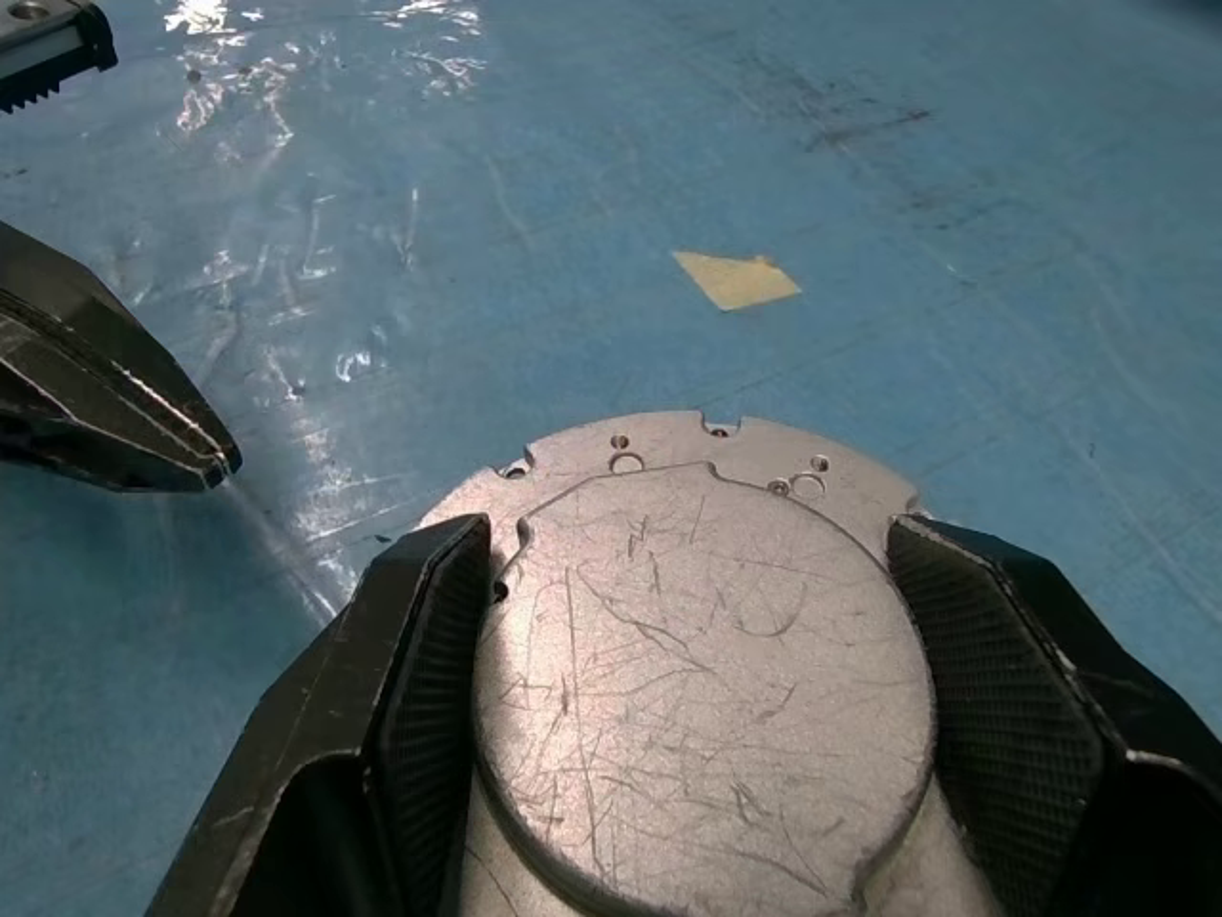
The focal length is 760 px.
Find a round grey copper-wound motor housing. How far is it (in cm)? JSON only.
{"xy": [707, 696], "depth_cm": 8.3}
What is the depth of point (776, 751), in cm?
7.9
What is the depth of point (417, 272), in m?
0.209
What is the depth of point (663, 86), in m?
0.274
